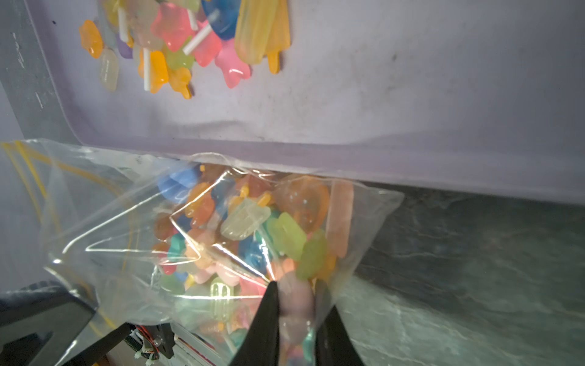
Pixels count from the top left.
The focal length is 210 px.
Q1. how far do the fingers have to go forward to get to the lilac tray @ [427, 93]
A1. 1.1 centimetres

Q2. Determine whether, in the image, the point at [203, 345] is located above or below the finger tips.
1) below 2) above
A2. 1)

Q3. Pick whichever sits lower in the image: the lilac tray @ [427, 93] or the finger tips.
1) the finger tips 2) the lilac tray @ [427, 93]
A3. 1)

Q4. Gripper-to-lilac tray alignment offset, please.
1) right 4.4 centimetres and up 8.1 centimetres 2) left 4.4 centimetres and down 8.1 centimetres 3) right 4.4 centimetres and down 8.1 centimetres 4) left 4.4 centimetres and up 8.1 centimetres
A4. 1)

